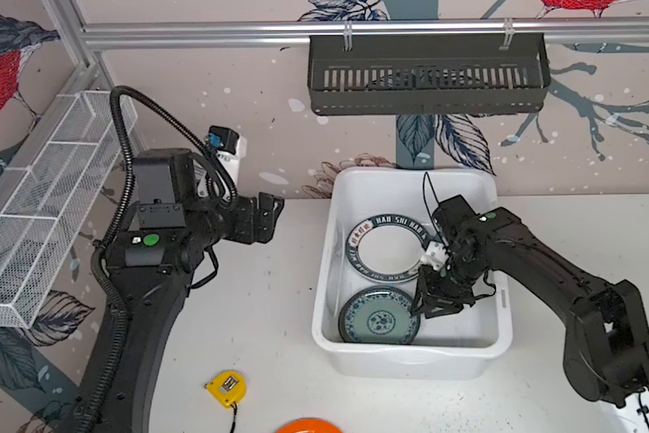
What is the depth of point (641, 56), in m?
1.002
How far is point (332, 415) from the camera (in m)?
0.921
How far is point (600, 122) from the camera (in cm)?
113.3
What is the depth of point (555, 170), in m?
1.225
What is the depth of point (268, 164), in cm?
119.6
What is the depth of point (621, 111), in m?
1.108
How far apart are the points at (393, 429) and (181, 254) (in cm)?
50.3
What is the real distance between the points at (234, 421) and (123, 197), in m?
0.469
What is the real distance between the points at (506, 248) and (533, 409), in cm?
34.1
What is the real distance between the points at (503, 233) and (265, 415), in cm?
50.4
